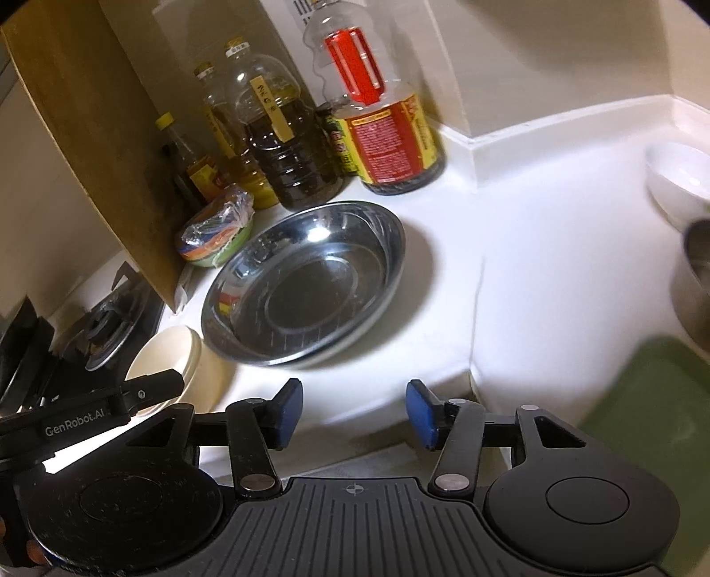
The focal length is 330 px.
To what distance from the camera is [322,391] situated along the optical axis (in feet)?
0.862

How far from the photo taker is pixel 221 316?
0.317m

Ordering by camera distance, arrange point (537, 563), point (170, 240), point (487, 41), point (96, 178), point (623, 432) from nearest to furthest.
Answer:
point (537, 563), point (623, 432), point (487, 41), point (96, 178), point (170, 240)

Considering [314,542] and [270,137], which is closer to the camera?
[314,542]

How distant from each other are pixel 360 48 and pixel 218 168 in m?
0.345

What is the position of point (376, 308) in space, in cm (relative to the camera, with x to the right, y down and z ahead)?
(1.6, 0.1, 24.3)

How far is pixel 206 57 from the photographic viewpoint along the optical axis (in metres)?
0.446

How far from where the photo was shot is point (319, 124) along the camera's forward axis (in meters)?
0.435

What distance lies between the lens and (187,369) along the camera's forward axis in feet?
0.886

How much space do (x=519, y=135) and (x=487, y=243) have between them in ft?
0.522

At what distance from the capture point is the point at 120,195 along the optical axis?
0.365 metres

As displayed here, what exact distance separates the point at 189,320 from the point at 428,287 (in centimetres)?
32.5

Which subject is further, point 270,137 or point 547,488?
point 270,137

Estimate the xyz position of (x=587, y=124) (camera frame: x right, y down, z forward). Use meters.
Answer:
(0.315, -0.247, 0.312)

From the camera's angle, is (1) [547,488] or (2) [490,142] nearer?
(1) [547,488]

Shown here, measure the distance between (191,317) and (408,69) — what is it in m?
0.467

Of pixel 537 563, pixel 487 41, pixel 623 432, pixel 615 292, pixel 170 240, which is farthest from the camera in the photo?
pixel 170 240

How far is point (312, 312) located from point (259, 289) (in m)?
0.078

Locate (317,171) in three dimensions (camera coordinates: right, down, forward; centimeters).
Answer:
(-5.3, -20.0, 45.7)

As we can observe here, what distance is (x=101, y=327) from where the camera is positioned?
46.5cm

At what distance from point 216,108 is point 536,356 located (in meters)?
0.543

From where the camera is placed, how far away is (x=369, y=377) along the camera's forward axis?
25.5cm

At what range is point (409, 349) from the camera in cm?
25.8
